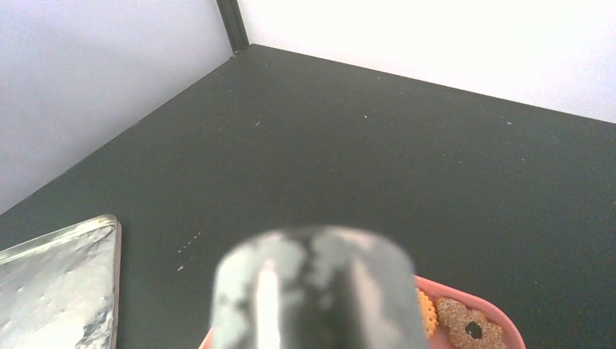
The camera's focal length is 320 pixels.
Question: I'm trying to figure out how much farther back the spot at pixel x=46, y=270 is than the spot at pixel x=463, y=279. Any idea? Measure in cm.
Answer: 7.0 cm more distance.

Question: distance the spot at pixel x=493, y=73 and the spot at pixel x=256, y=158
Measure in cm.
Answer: Estimated: 34.3 cm.

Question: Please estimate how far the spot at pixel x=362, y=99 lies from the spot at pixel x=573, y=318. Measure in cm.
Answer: Around 33.3 cm, point to point.

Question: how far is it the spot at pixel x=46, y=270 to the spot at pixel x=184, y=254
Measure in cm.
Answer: I'd say 15.5 cm.

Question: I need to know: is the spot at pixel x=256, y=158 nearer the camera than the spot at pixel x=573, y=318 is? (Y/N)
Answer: N

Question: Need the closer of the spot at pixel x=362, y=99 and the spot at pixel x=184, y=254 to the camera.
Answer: The spot at pixel x=184, y=254 is nearer.

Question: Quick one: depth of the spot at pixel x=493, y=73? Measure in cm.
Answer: Estimated at 42.8 cm.

